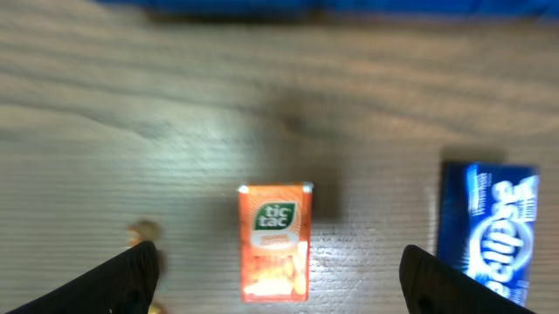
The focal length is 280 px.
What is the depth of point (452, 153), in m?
0.16
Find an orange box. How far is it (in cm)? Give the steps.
Pixel: (274, 205)
Opposite edges: (240, 243), (309, 241)
Size in the image = √((309 - 240)² + (243 - 241)²) = 69 px
True size ≈ 3.6 cm
Distance from the camera = focal length · true size / size in the image = 280 · 3.6 / 69 = 14.6 cm
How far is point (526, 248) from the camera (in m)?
0.14
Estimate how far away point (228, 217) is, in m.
0.16
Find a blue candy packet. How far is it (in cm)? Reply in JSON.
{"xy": [490, 190], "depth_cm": 14.4}
